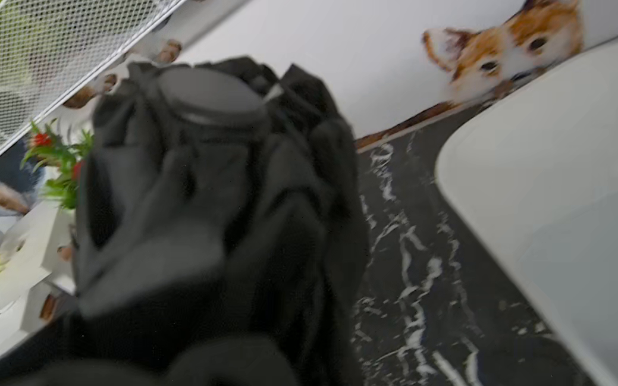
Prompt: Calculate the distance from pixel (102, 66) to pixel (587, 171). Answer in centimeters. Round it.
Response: About 44 cm.

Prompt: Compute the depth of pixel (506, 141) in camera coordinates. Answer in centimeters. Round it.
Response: About 38 cm.

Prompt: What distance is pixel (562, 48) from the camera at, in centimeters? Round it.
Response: About 56 cm.

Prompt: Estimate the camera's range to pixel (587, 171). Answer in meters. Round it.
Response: About 0.41 m.

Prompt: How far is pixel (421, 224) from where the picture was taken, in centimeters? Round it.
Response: About 50 cm.

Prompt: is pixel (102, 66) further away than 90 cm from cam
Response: No.

